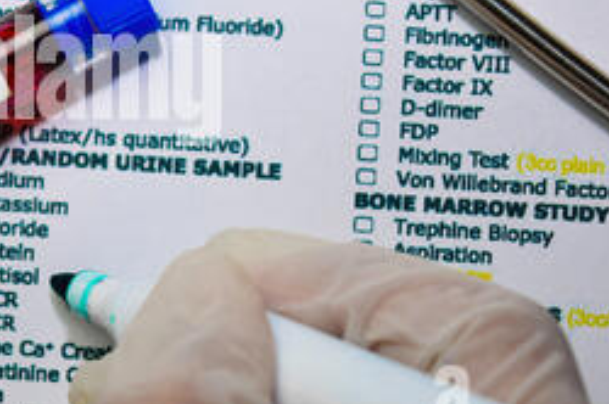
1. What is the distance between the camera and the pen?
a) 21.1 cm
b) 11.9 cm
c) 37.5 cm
a)
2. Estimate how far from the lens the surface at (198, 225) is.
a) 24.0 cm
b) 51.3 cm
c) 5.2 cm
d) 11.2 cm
a)
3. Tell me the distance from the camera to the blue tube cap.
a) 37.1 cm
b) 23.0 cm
b)
